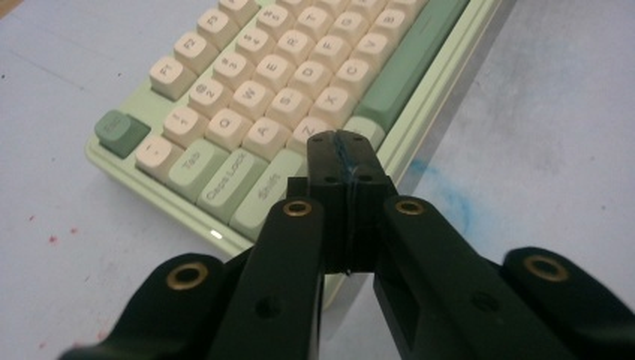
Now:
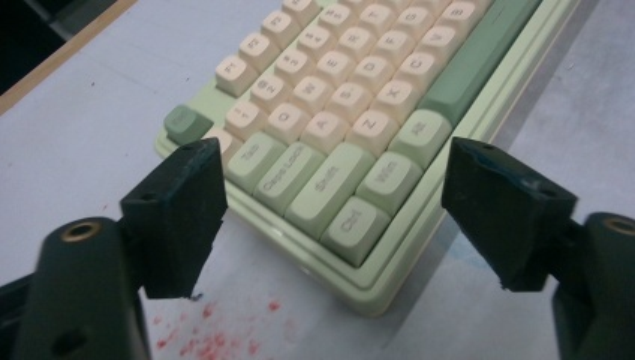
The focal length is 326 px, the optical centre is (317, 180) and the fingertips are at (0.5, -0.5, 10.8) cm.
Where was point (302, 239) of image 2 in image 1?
[244, 244]
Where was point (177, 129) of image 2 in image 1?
[111, 136]
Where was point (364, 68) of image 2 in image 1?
[303, 73]
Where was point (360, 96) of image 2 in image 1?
[299, 103]
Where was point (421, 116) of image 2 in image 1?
[356, 122]
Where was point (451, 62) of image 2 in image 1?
[384, 69]
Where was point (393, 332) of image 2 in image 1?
[336, 325]
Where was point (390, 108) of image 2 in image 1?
[328, 115]
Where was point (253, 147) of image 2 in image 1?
[195, 155]
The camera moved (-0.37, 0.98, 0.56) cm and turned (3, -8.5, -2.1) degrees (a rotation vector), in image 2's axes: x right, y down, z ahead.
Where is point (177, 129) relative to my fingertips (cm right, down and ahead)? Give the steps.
Match in image 1: (111, 136)
Lens distortion: small
Without the rotation = (111, 136) rotated by (-3, 8.5, 2.1) degrees = (176, 150)
Disparity in y = 150 - 129 = 21 px
Pixels from centre = 150 - 180 = -30 px
Depth = (focal length × move down - pixels from centre × move ahead) / disparity = (326 × 0.98 - (-30) × 0.56) / 21 = (319.48 - (-16.8)) / 21 = 336.28 / 21 = 16.0 cm
Right of the camera = (x - centre x) × depth / focal length = (177 - 317) × 16.0 / 326 = -6.9 cm
Down from the camera = (y - centre y) × depth / focal length = (129 - 180) × 16.0 / 326 = -2.5 cm
Offset = (right, down, depth) - fingertips = (-6.9, -2.5, 16.0) - (0.5, -0.5, 10.8) = (-7.4, -2.0, 5.2) cm
Is that point where the fingertips would close? no
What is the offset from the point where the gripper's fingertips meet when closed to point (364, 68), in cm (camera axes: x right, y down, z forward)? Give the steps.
Match in image 1: (303, 73)
Lens distortion: small
Without the rotation = (303, 73) rotated by (-3, 8.5, 2.1) degrees = (355, 92)
Disparity in y = 92 - 68 = 24 px
Pixels from centre = 92 - 180 = -88 px
Depth = (focal length × move down - pixels from centre × move ahead) / disparity = (326 × 0.98 - (-88) × 0.56) / 24 = (319.48 - (-49.28)) / 24 = 368.76 / 24 = 15.4 cm
Right of the camera = (x - centre x) × depth / focal length = (364 - 317) × 15.4 / 326 = 2.2 cm
Down from the camera = (y - centre y) × depth / focal length = (68 - 180) × 15.4 / 326 = -5.3 cm
Offset = (right, down, depth) - fingertips = (2.2, -5.3, 15.4) - (0.5, -0.5, 10.8) = (1.7, -4.8, 4.6) cm
Is that point where the fingertips would close? no
